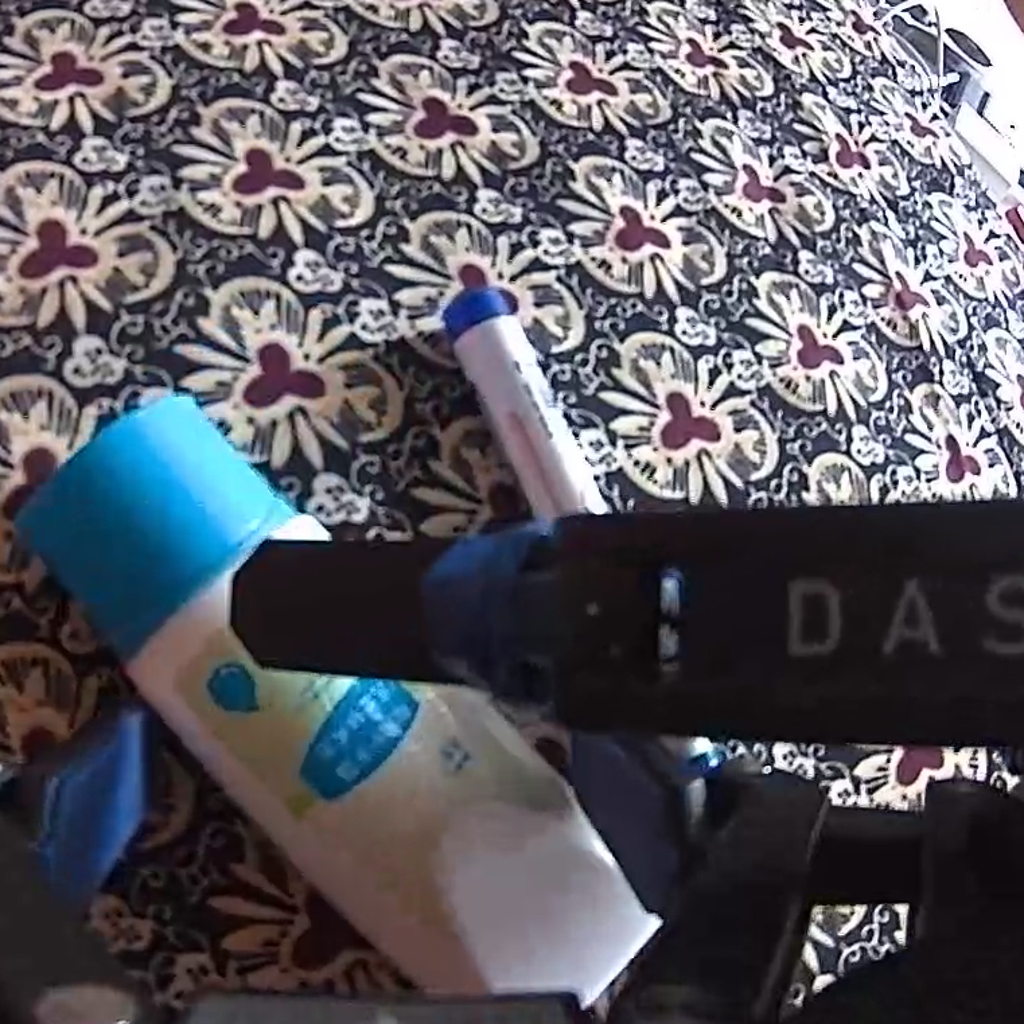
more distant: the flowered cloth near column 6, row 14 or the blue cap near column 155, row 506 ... The flowered cloth.
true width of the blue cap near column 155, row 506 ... 1.4 inches.
